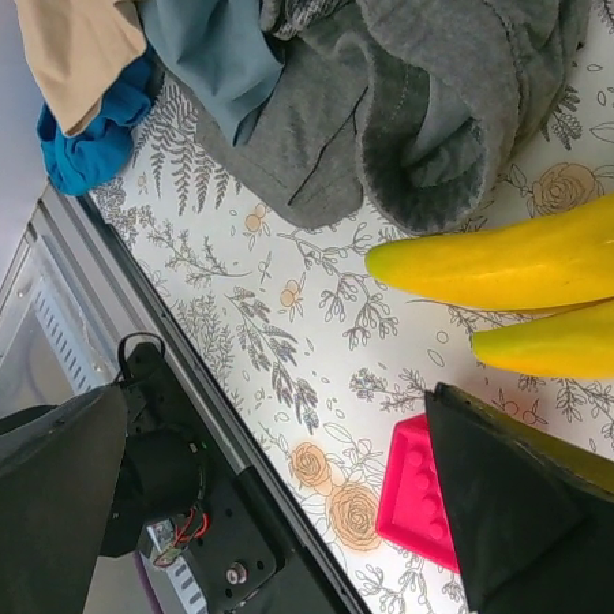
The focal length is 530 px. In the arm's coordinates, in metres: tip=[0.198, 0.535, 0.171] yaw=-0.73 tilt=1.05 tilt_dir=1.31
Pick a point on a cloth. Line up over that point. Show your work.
Cloth: at (81, 41)
Spot straight below the gripper: (464, 369)
Offset right in the image ≈ -0.208 m
Offset up in the image ≈ 0.202 m
Image right, in the arm's axes = (cos(yaw), sin(yaw)) = (cos(-0.73), sin(-0.73)) = (0.745, -0.667)
Image up, in the arm's axes = (-sin(yaw), cos(yaw)) = (0.667, 0.745)
Move = offset right × image right + offset up × image up = -0.208 × (0.745, -0.667) + 0.202 × (0.667, 0.745) = (-0.020, 0.289) m
New position = tip + move = (0.198, 0.535) + (-0.020, 0.289) = (0.178, 0.824) m
Length of the move = √((-0.020)² + 0.289²) = 0.290 m
Already lined up (within 0.02 m)? 0.290 ≥ 0.02, so no
